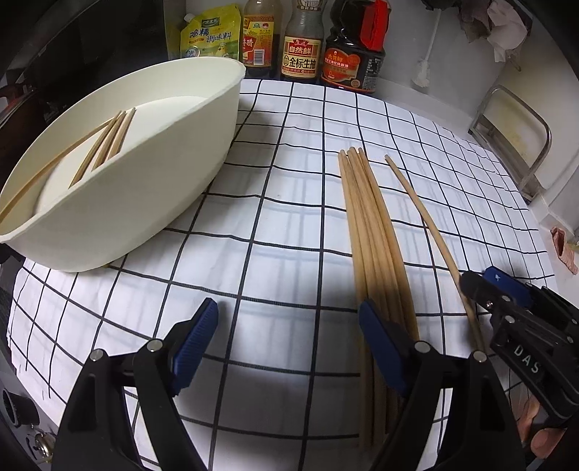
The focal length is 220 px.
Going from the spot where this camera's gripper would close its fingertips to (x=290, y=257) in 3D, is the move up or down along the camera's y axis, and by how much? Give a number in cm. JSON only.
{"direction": "up", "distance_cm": 2.6}

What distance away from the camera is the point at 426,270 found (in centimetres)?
14.7

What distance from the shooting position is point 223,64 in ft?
0.55

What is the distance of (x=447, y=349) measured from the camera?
0.11 metres

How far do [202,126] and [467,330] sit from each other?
0.23 metres

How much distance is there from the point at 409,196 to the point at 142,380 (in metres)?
0.23

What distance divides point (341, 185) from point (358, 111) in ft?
0.54

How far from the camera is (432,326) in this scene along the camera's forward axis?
4.85 inches

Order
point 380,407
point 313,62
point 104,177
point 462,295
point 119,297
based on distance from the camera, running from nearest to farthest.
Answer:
1. point 104,177
2. point 380,407
3. point 119,297
4. point 462,295
5. point 313,62

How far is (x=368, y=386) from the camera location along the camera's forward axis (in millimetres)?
102

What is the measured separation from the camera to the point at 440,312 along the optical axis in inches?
5.07

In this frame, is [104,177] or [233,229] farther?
[233,229]

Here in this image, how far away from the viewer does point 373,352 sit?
89mm

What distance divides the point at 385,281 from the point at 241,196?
123mm

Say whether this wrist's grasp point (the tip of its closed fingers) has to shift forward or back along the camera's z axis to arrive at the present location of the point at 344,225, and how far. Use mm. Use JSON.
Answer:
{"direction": "forward", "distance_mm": 31}

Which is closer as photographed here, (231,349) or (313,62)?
(231,349)

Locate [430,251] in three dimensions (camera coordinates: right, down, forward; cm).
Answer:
(11.7, 0.6, 15.7)

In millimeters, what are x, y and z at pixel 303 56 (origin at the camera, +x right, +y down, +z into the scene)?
(23, -302, 263)

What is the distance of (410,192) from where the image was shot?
0.19m

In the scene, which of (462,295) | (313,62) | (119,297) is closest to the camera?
(119,297)

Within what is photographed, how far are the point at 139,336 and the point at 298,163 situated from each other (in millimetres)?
188

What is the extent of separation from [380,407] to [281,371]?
0.206 ft

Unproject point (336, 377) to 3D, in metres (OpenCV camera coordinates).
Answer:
(0.027, 0.075, 0.106)

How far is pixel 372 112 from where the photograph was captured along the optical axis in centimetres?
26.1

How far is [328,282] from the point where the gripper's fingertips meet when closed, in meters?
0.03

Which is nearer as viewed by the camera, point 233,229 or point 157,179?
point 157,179

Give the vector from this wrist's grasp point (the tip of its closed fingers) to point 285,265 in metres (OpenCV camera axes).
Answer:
(-0.002, -0.021, 0.010)
